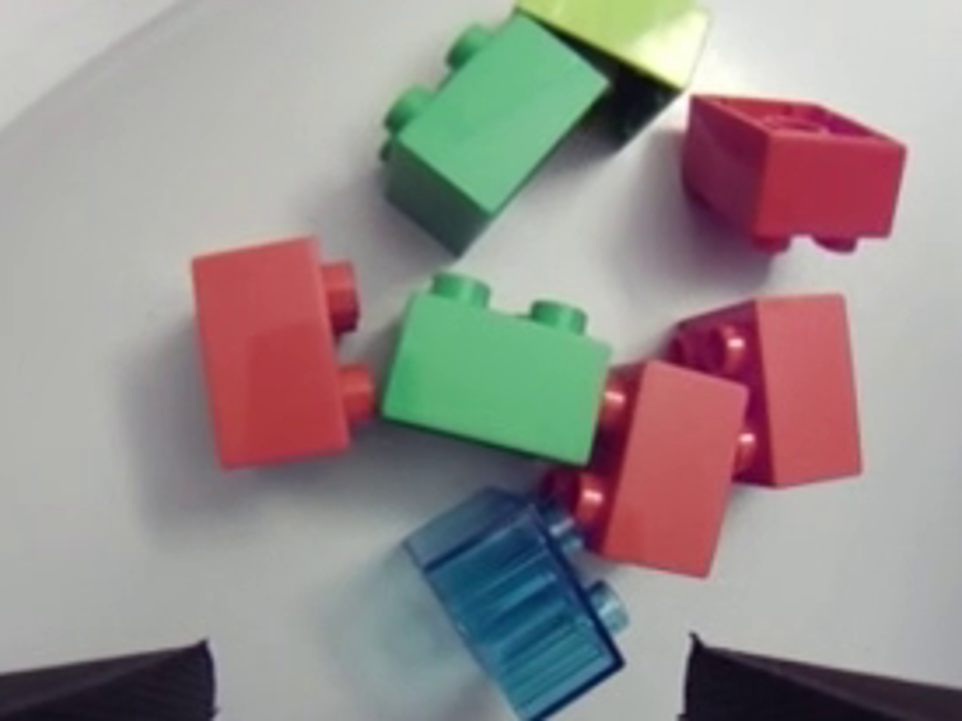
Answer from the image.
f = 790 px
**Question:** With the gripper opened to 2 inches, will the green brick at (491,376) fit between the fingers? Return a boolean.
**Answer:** True

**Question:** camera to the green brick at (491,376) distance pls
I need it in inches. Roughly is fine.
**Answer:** Estimated at 5 inches.

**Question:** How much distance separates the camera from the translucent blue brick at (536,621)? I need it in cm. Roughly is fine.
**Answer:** 12 centimetres or so.

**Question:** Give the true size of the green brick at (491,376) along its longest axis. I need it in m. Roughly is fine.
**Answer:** Approximately 0.03 metres.

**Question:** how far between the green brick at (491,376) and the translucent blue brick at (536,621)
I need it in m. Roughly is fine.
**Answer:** Estimated: 0.04 metres.

